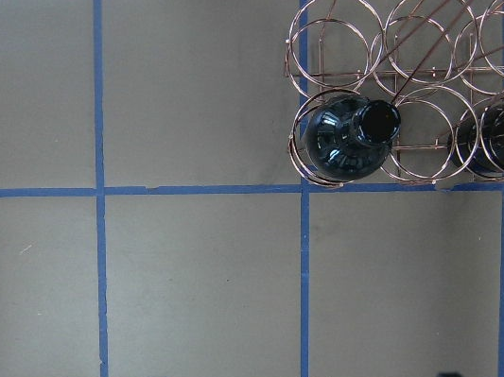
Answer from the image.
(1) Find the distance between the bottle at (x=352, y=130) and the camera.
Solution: Looks like 28.3 cm.
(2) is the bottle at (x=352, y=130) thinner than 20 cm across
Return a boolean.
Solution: True
